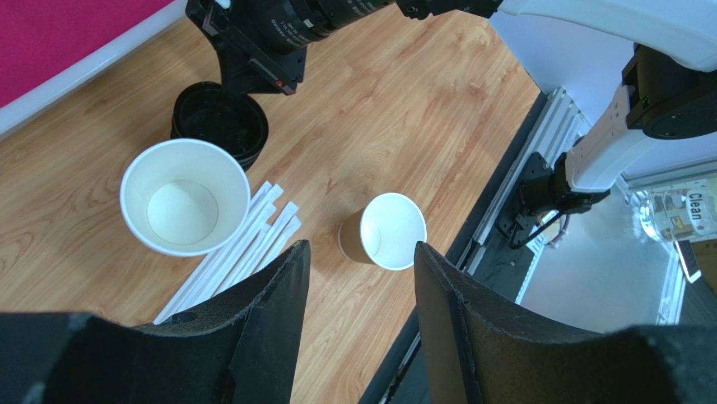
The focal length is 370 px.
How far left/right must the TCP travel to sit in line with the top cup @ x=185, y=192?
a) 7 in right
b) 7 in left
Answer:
b) 7 in left
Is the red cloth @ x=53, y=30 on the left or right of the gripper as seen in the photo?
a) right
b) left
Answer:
b) left
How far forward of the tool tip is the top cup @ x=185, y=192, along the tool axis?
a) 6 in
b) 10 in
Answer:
a) 6 in
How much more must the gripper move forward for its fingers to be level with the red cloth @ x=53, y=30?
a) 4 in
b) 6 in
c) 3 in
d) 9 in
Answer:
d) 9 in
